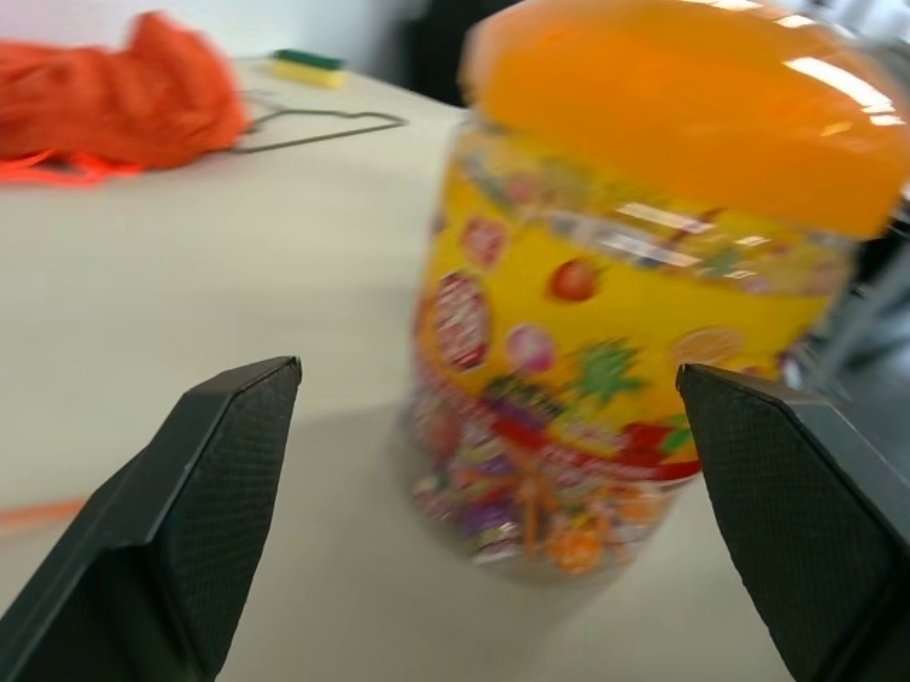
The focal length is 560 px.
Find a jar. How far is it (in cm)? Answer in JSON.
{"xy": [626, 327], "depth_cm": 14.0}
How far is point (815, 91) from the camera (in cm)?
11.8
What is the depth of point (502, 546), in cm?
22.1
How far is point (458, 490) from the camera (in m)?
0.215
